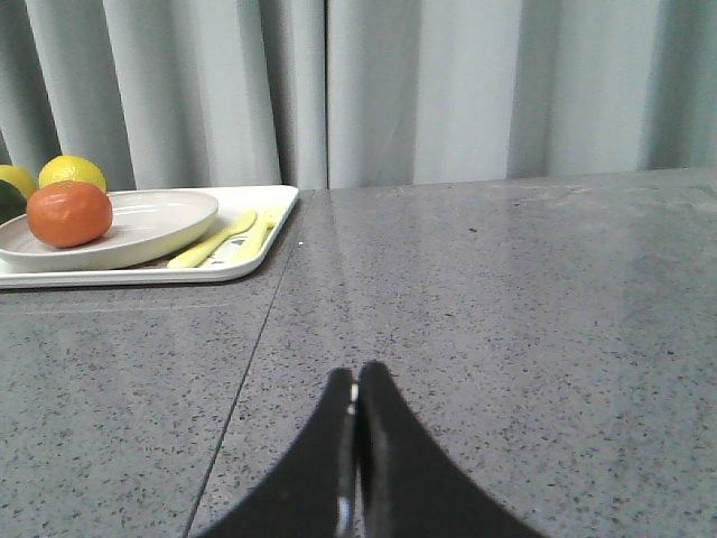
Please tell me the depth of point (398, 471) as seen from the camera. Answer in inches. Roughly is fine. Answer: About 3 in from the camera.
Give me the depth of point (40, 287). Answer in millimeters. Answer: About 458 mm.
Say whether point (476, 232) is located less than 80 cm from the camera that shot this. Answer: Yes.
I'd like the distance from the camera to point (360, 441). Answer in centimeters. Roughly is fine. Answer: 9 cm, roughly.
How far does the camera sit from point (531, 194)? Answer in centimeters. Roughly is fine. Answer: 64 cm or so.
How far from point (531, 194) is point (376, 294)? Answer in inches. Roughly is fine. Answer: Approximately 12 in.
